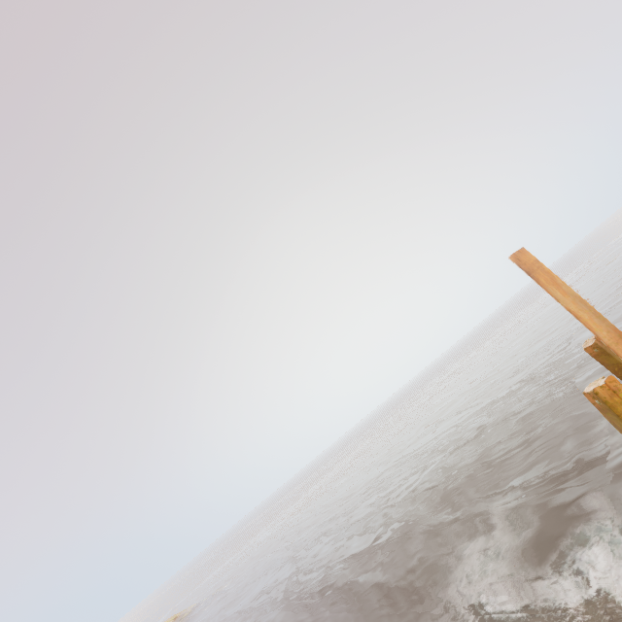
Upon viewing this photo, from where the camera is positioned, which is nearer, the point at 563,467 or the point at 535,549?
the point at 535,549

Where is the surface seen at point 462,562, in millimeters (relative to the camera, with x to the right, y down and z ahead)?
(5045, 8387, 10383)

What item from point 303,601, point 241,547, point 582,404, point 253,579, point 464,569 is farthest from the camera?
point 241,547

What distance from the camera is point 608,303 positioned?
2658 centimetres

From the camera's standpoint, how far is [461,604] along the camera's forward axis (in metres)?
8.76

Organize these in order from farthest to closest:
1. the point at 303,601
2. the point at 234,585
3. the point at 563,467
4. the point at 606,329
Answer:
the point at 234,585 > the point at 303,601 > the point at 563,467 > the point at 606,329

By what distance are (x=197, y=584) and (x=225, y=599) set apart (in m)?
55.8

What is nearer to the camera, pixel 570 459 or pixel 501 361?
pixel 570 459

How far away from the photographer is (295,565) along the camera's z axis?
25328mm

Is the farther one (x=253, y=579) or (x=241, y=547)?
(x=241, y=547)

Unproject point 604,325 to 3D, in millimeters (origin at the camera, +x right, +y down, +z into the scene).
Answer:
(5035, 242, 5344)

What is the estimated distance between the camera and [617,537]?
7125 millimetres

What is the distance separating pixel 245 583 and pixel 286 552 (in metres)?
6.29

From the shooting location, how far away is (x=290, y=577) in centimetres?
2334

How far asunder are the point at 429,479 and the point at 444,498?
454 cm

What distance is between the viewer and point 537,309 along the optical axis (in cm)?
6531

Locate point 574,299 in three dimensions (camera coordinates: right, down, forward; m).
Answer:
(4.71, -0.20, 5.55)

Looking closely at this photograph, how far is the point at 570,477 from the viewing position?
10.2 m

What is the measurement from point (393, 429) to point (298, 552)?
4015 cm

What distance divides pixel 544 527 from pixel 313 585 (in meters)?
15.2

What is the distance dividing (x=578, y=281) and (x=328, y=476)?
65.9 m

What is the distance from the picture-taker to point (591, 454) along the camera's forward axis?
10.5 m

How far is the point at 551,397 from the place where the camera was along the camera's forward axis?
682 inches
